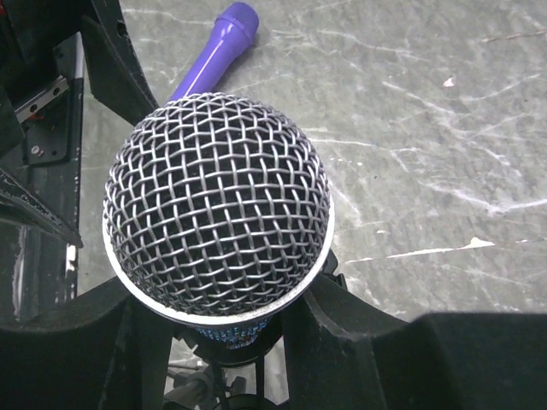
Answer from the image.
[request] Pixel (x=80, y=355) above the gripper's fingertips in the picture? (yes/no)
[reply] No.
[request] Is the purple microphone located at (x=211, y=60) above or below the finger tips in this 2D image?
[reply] The purple microphone located at (x=211, y=60) appears above the finger tips in the 2D image.
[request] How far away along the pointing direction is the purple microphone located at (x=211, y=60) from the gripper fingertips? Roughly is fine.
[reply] About 312 mm along the axis.
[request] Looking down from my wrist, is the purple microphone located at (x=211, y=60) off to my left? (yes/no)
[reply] yes
